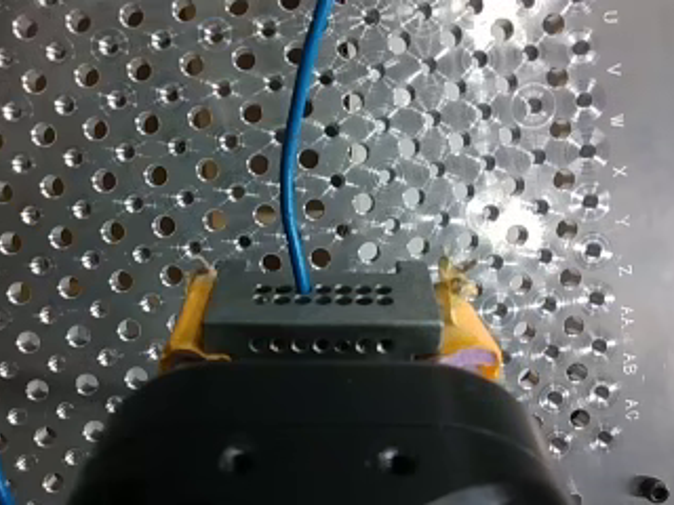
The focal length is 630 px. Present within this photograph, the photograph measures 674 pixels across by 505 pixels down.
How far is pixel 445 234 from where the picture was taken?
0.254 metres

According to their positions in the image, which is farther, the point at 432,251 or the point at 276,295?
the point at 432,251

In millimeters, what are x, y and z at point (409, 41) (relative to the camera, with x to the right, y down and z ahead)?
(28, -81, 245)

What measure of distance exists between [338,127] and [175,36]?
70 mm

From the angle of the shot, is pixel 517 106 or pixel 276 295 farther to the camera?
pixel 517 106

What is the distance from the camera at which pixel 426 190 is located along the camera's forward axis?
0.252 m

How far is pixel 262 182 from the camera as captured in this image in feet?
0.811

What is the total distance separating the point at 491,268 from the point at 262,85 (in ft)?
0.383

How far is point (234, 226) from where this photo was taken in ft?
0.815

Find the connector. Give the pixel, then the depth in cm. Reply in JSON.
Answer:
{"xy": [319, 310], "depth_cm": 11.3}

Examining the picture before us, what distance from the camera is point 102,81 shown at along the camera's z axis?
0.239 m

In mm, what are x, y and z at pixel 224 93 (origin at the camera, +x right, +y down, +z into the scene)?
(-44, -62, 245)

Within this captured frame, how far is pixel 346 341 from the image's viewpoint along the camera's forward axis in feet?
0.366

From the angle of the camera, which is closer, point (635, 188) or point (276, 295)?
point (276, 295)

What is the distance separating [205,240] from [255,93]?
0.061 m

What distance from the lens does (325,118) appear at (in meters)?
0.246

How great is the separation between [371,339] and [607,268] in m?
0.181

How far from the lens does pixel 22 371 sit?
0.250 metres
